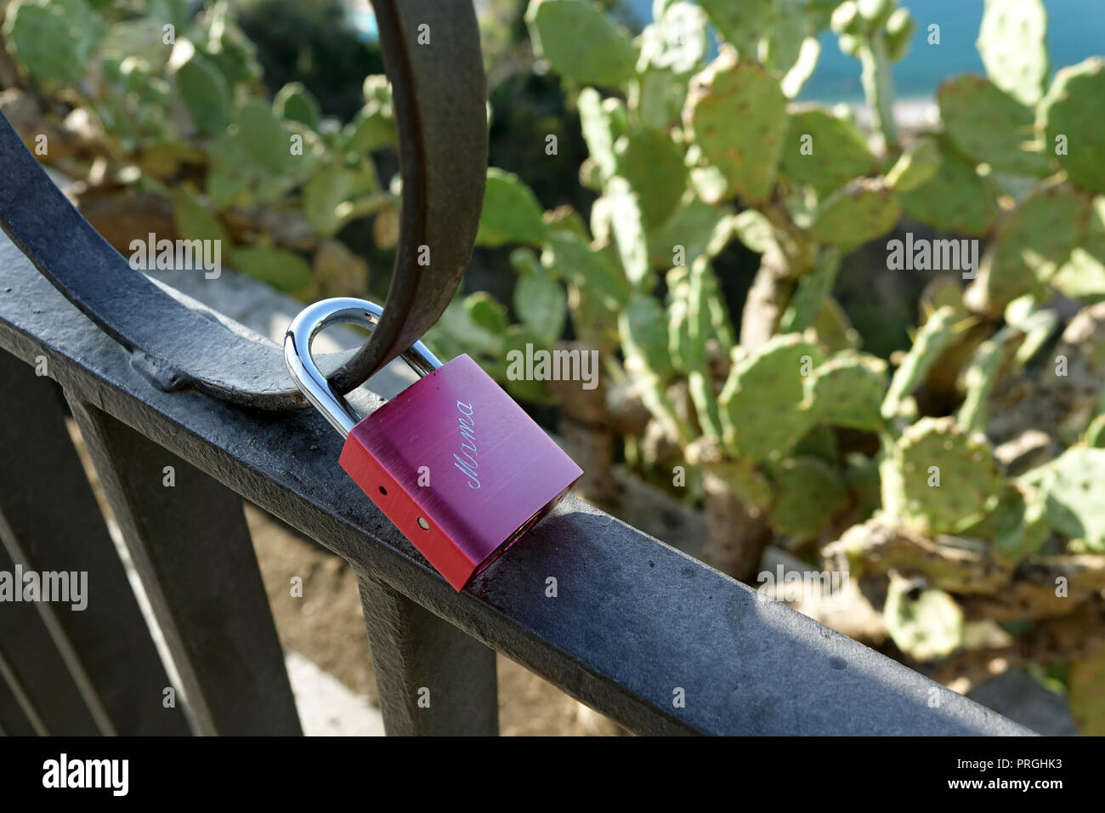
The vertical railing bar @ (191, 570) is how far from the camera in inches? 13.6
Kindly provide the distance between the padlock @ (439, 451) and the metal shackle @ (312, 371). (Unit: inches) 1.2
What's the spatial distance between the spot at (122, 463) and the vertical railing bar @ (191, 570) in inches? 1.5
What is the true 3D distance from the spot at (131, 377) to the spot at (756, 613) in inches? 6.0
